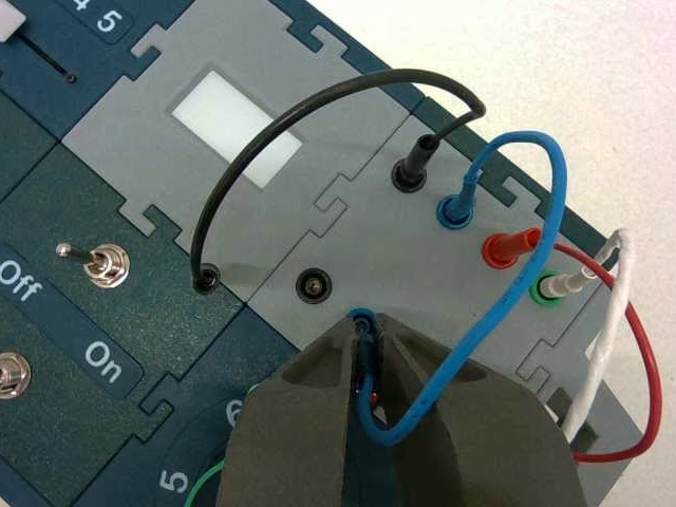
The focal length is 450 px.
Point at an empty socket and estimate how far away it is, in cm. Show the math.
Location: (314, 283)
Edges: (296, 286), (332, 286)
Apparent size = 332 - 296 = 36 px
Real size ~ 1.3 cm
Distance = focal length * real size / apparent size = 450 * 1.3 / 36 = 16.2 cm
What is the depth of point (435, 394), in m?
0.08
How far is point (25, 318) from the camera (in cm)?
16.7
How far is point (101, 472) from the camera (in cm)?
16.1
